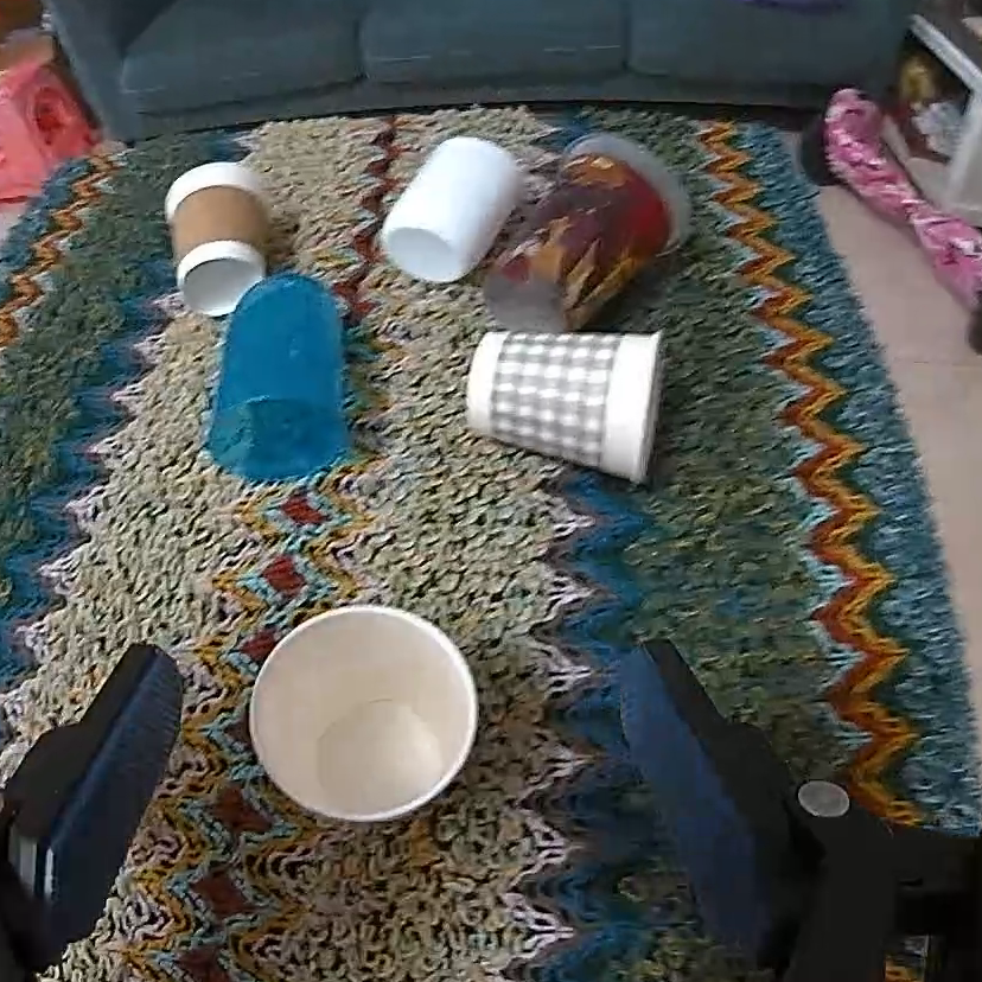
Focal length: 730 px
Is the white paper cup at [554, 395] small enough across to fit a 29 mm opening?
No
Which one's further back, the zigzag rug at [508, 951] or the pink stool at [20, 122]?
The pink stool
